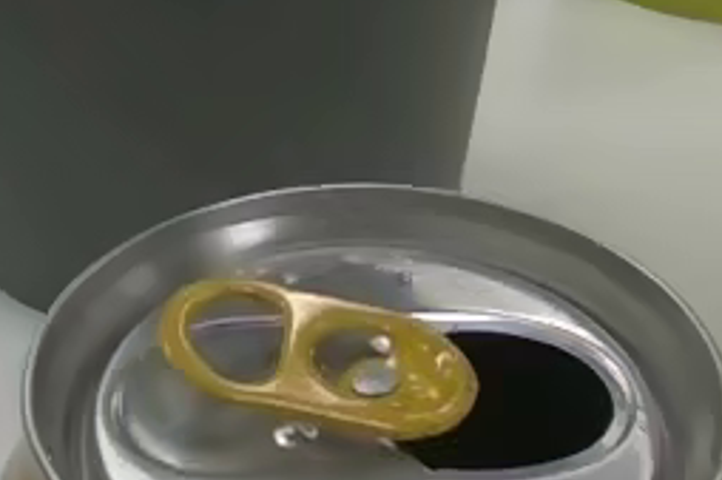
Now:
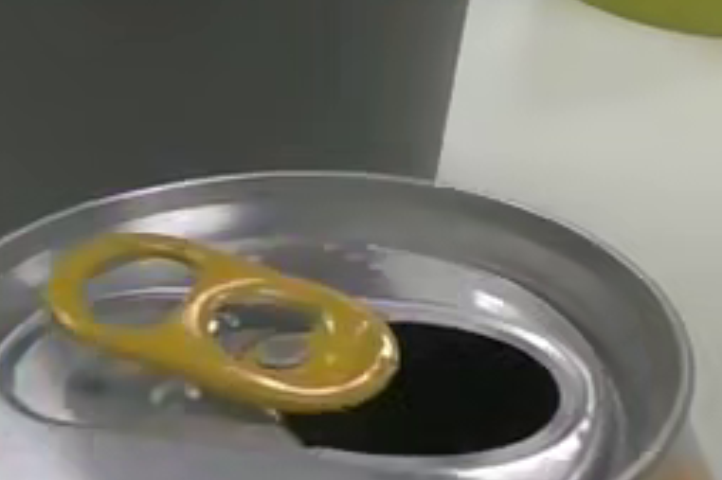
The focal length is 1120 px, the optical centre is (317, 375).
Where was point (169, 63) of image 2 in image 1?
[228, 47]
